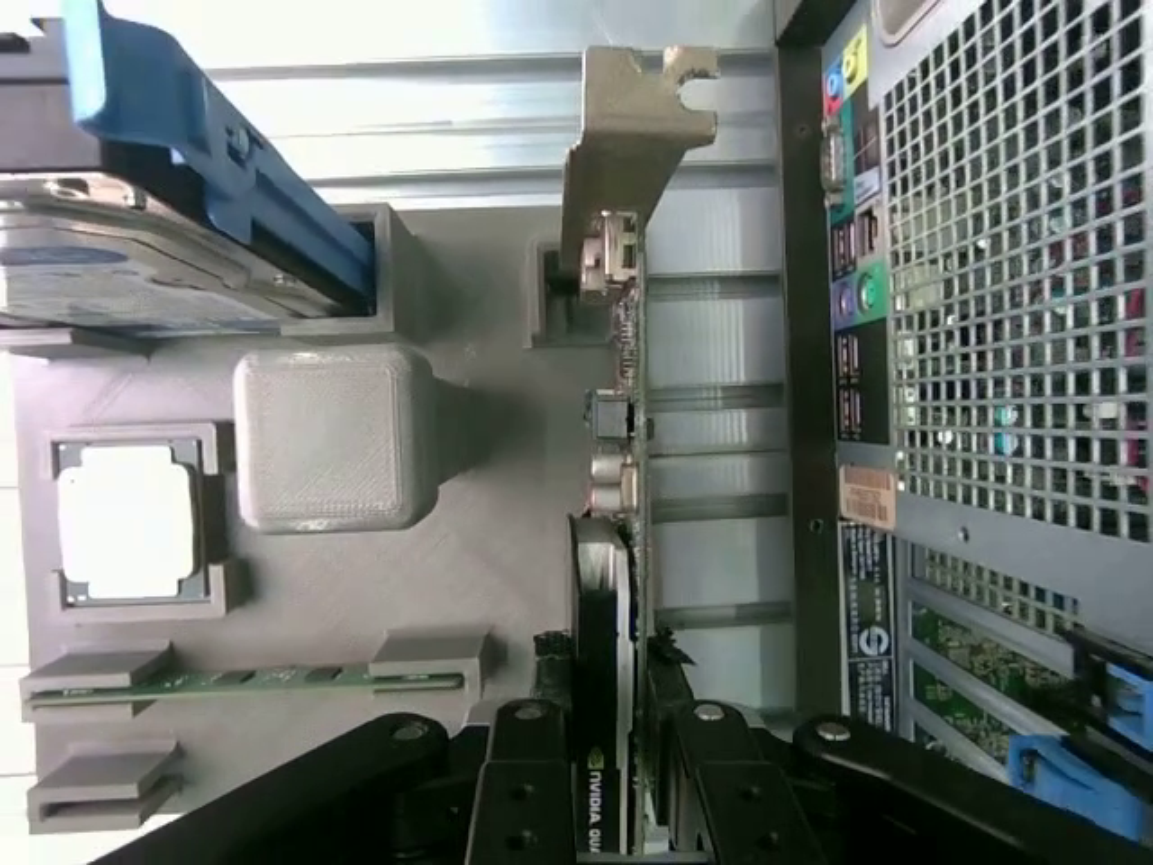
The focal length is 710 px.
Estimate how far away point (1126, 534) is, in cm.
12.0
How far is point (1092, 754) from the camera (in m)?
0.13
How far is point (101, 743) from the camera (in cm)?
24.3
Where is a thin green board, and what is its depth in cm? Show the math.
Position in the image: (281, 680)
Edges: (38, 692), (457, 673)
Size in the image = √((457 − 38)² + (692 − 673)²) = 419 px
True size ≈ 13.2 cm
Depth = focal length × true size / size in the image = 710 × 13.2 / 419 = 22.4 cm
